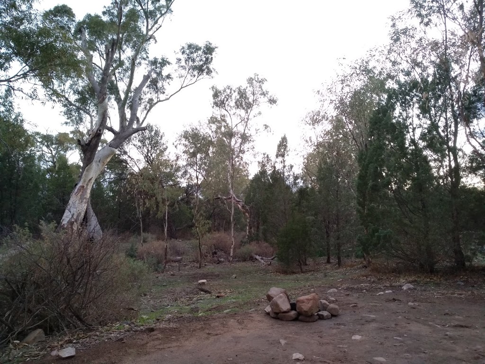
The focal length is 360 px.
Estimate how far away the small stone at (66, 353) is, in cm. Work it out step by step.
Edge pixels: (57, 354), (75, 351)
Real span ≈ 22.9 cm
Apparent span = √((75 - 57)² + (354 - 351)²) = 18 px
Distance from the camera = focal length · real span / apparent span = 360 · 22.9 / 18 = 458.0 cm
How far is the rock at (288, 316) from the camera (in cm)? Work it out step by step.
Edge pixels: (278, 317), (298, 314)
Real span ≈ 35.1 cm
Apparent span = √((298 - 278)² + (317 - 314)²) = 20 px
Distance from the camera = focal length · real span / apparent span = 360 · 35.1 / 20 = 631.8 cm
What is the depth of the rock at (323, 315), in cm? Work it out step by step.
Edge pixels: (317, 316), (330, 314)
Real span ≈ 24.0 cm
Apparent span = √((330 - 317)² + (316 - 314)²) = 13 px
Distance from the camera = focal length · real span / apparent span = 360 · 24.0 / 13 = 664.6 cm
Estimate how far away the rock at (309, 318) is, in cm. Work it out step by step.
Edge pixels: (298, 318), (318, 318)
Real span ≈ 35.0 cm
Apparent span = 318 - 298 = 20 px
Distance from the camera = focal length · real span / apparent span = 360 · 35.0 / 20 = 630.0 cm
